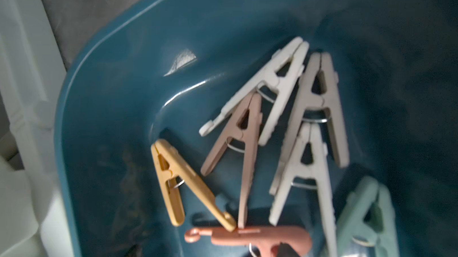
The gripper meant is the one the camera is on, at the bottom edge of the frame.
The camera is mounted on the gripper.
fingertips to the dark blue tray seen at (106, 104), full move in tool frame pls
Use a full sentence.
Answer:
Using the gripper's own axes, the move from the fingertips to the dark blue tray seen at (106, 104) is 61 mm left, 58 mm up and 51 mm forward.
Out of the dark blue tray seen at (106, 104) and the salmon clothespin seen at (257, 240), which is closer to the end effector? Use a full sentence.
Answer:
Between the dark blue tray seen at (106, 104) and the salmon clothespin seen at (257, 240), the closer to the fingers is the salmon clothespin.
